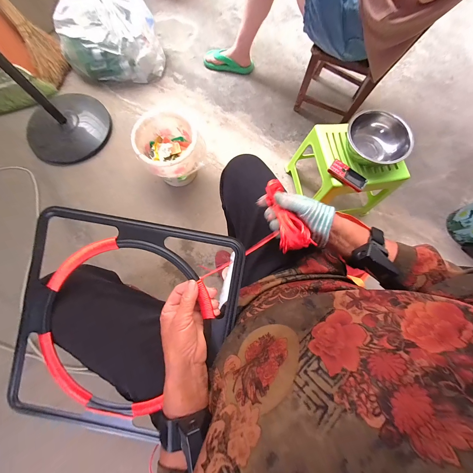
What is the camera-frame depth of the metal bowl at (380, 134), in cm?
70.1
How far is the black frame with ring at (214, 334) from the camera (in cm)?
33.7
